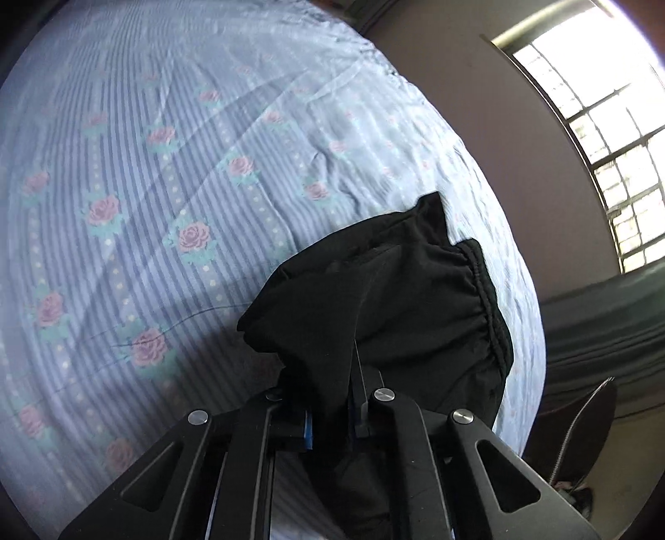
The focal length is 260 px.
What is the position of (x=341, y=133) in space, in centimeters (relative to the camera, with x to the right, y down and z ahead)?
(1.4, -15.9, 24.1)

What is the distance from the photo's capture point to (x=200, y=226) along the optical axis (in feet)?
0.461

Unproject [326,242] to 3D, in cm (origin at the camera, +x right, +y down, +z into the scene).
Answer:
(-0.2, -2.8, 18.0)

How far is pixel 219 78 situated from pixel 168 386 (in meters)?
0.272

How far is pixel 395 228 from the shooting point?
0.210m

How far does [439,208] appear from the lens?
236 mm

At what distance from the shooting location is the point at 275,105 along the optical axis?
205 millimetres

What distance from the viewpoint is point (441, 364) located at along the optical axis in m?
0.192

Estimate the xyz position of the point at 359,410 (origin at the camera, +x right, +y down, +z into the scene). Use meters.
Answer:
(0.009, 0.040, 0.072)

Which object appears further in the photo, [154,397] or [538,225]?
[538,225]

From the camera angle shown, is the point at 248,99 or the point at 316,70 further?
the point at 316,70

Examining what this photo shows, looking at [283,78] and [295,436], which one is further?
[283,78]

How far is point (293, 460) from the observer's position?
0.408 feet

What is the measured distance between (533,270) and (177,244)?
1.608m

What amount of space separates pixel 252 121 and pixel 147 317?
7.05 inches

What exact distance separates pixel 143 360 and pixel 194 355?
0.030m

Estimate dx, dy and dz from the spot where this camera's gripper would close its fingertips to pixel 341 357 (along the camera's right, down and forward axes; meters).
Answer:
(0.005, -0.007, -0.040)

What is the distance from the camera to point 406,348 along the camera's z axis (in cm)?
17.0

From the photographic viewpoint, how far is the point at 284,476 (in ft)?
0.387

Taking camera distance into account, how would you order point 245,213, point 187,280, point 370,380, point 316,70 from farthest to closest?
point 316,70
point 245,213
point 187,280
point 370,380

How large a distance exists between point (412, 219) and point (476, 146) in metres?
1.308

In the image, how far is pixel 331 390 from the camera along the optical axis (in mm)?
82

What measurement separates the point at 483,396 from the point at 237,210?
27.4 cm

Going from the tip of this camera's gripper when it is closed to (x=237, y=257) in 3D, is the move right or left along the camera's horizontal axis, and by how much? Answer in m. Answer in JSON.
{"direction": "left", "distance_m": 0.056}

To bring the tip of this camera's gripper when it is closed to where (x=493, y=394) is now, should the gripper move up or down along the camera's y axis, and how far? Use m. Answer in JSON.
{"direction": "down", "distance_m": 0.086}

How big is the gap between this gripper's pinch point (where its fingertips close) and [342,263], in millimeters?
62

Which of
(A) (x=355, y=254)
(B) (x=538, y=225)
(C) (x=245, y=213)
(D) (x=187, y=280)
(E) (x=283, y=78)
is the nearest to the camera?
(D) (x=187, y=280)
